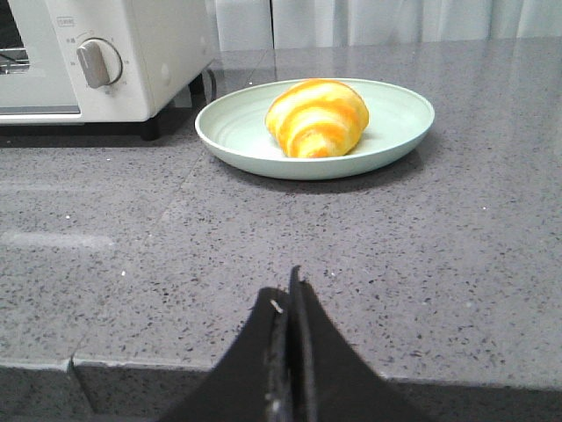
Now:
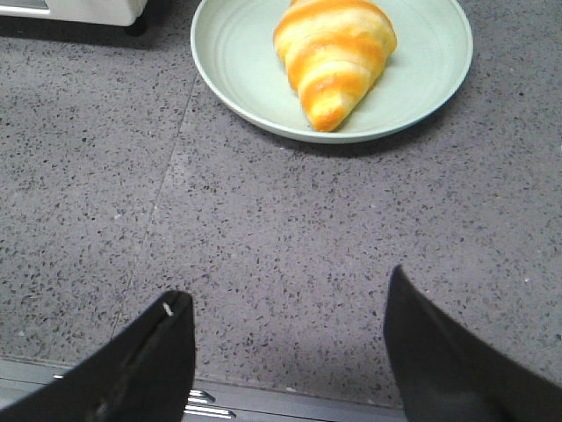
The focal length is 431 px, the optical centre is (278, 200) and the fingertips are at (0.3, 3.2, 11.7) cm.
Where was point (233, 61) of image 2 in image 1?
[231, 144]
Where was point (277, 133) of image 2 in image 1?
[268, 174]
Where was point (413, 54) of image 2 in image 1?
[386, 132]
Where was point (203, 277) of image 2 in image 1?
[192, 281]
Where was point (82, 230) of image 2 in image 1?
[74, 255]
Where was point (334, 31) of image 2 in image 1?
[313, 98]
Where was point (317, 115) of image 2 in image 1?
[304, 155]
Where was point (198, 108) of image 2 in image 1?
[199, 174]
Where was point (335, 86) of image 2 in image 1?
[318, 132]
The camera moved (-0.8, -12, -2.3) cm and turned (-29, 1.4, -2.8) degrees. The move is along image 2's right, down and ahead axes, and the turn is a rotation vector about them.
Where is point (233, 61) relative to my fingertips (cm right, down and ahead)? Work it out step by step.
Match in image 1: (231, 144)
Lens distortion: small
With the camera's turn undone = (231, 144) rotated by (29, -1.4, 2.8) degrees = (218, -122)
Disparity in y = -122 - 61 = -183 px
Pixels from centre = -122 - 200 = -322 px
Depth = (focal length * move down - pixels from centre * move ahead) / disparity = (431 * (-12) - (-322) * (-2.3)) / (-183) = (-5172 - 740.6) / (-183) = -5912.6 / (-183) = 32.3 cm
Right of the camera = (x - centre x) * depth / focal length = (233 - 278) * 32.3 / 431 = -3.4 cm
Down from the camera = (y - centre y) * depth / focal length = (61 - 200) * 32.3 / 431 = -10.4 cm
Offset = (right, down, depth) - fingertips = (-3.4, -10.4, 32.3) - (0.3, 3.2, 11.7) = (-3.7, -13.6, 20.6) cm
Between the fingers? no
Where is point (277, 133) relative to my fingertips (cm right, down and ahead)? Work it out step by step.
Match in image 1: (268, 174)
Lens distortion: small
With the camera's turn undone = (268, 174) rotated by (29, -1.4, 2.8) degrees = (262, -75)
Disparity in y = -75 - 133 = -208 px
Pixels from centre = -75 - 200 = -275 px
Depth = (focal length * move down - pixels from centre * move ahead) / disparity = (431 * (-12) - (-275) * (-2.3)) / (-208) = (-5172 - 632.5) / (-208) = -5804.5 / (-208) = 27.9 cm
Right of the camera = (x - centre x) * depth / focal length = (277 - 278) * 27.9 / 431 = -0.1 cm
Down from the camera = (y - centre y) * depth / focal length = (133 - 200) * 27.9 / 431 = -4.3 cm
Offset = (right, down, depth) - fingertips = (-0.1, -4.3, 27.9) - (0.3, 3.2, 11.7) = (-0.4, -7.5, 16.2) cm
Between the fingers? no
